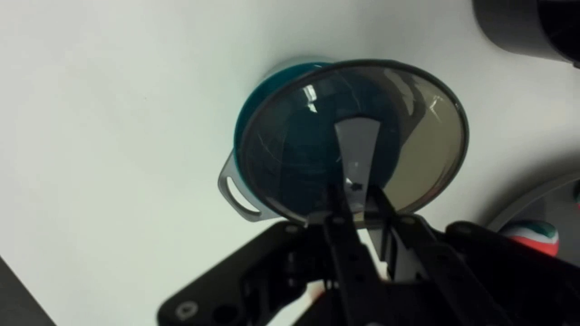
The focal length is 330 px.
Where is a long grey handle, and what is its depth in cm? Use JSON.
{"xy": [252, 218], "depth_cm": 24.6}
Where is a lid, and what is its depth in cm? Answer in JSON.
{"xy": [359, 127], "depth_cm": 16.3}
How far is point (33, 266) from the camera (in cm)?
36.4
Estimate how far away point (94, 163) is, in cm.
31.6
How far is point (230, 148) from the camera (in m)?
0.311
